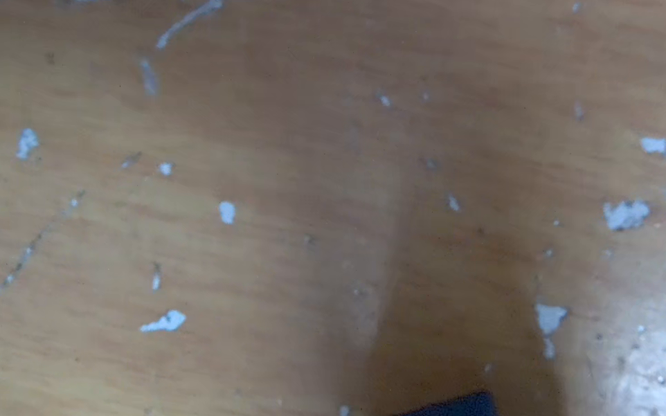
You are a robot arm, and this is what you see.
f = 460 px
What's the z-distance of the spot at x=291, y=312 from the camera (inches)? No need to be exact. 4
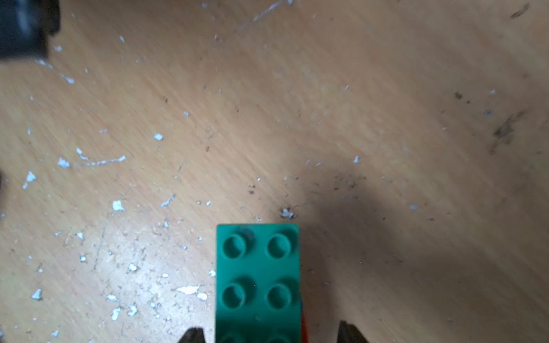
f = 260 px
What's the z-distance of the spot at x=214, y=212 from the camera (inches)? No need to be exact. 7
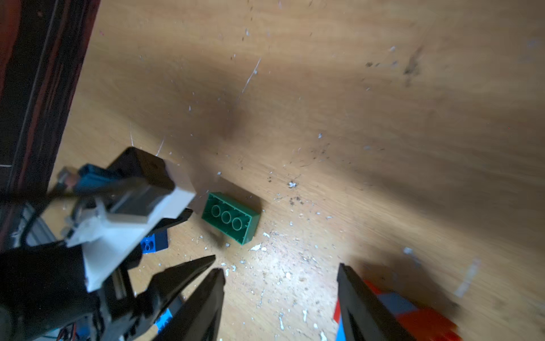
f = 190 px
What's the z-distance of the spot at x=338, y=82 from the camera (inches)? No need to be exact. 8
